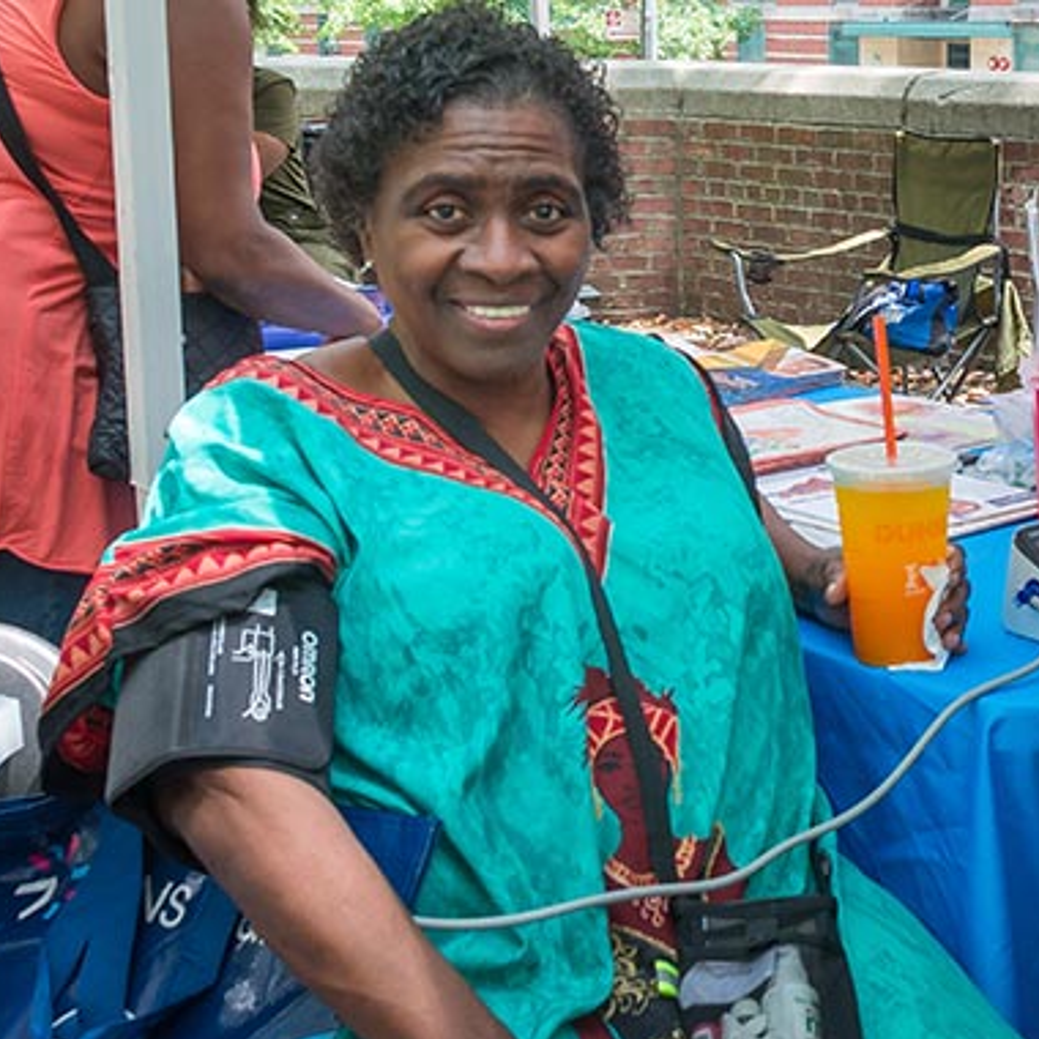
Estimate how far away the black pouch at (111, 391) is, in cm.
280.1
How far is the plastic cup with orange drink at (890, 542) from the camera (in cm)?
218.6
